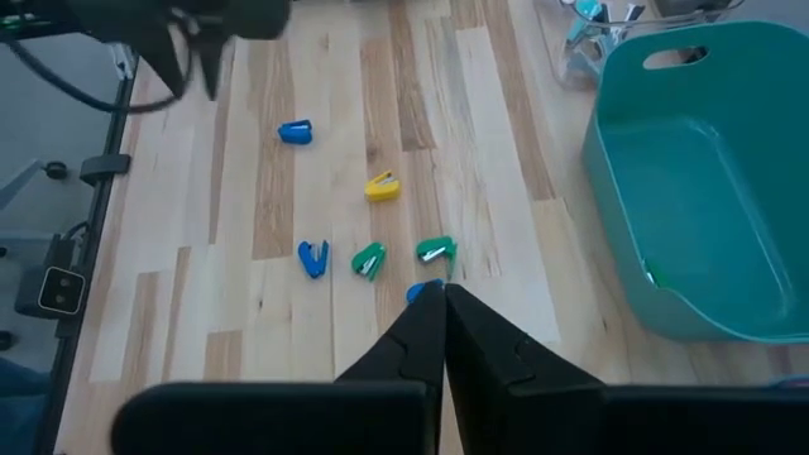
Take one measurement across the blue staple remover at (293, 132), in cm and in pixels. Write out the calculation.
Real span: about 4.0 cm
Endpoints: (278, 132), (311, 132)
Apparent span = 311 - 278 = 33 px
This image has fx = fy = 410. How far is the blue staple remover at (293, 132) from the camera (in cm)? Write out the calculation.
Distance from the camera = focal length * real span / apparent span = 410 * 4.0 / 33 = 49.7 cm
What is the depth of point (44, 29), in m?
0.61
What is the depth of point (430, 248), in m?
0.42
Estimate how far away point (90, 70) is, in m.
0.59
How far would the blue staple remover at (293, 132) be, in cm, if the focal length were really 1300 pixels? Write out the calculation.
Distance from the camera = focal length * real span / apparent span = 1300 * 4.0 / 33 = 157.6 cm
